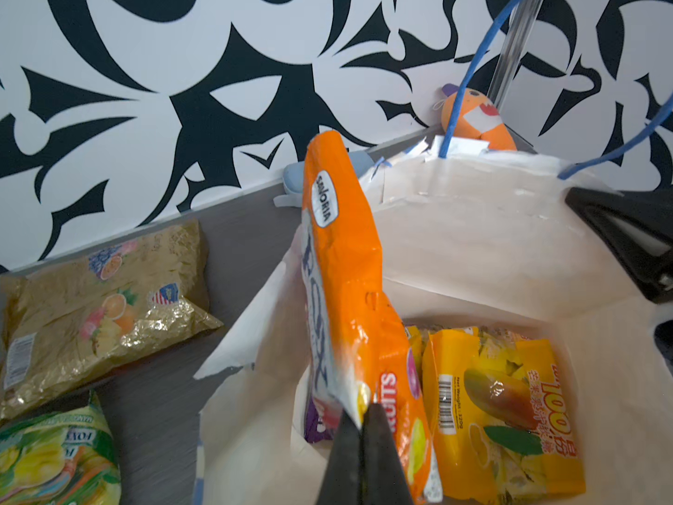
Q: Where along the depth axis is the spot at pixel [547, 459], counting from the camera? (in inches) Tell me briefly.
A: From the lens, the spot at pixel [547, 459] is about 10.8 inches away.
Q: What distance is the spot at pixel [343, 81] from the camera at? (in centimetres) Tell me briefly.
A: The distance from the camera to the spot at pixel [343, 81] is 58.9 centimetres.
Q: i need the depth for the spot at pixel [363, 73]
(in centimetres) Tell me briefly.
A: Seen from the camera, the spot at pixel [363, 73] lies at a depth of 59.6 centimetres.
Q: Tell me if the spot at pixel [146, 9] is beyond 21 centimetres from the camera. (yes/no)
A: yes
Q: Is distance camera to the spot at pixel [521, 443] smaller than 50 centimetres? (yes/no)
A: yes
